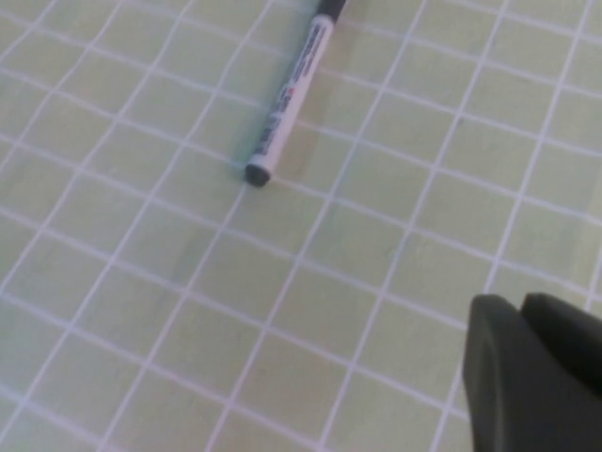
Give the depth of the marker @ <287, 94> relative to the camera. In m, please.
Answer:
0.347 m
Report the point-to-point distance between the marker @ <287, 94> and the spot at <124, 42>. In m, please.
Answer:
0.120 m
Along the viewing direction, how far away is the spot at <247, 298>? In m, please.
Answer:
0.301 m
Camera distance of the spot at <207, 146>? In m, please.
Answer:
0.341 m
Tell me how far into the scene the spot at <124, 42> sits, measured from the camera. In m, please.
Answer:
0.379 m
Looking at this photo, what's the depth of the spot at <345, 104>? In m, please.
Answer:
0.345 m
